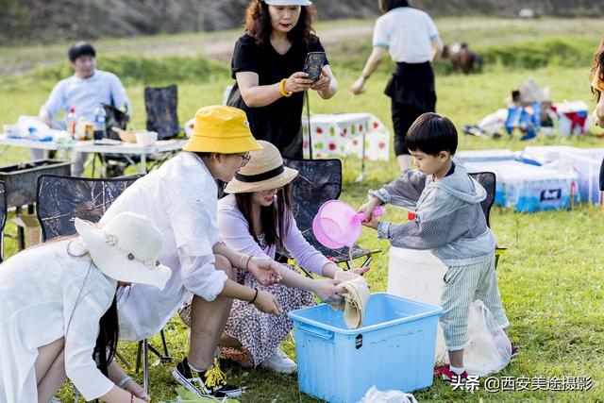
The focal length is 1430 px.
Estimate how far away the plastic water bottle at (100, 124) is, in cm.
1020.5
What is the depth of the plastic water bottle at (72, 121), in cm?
1055.3
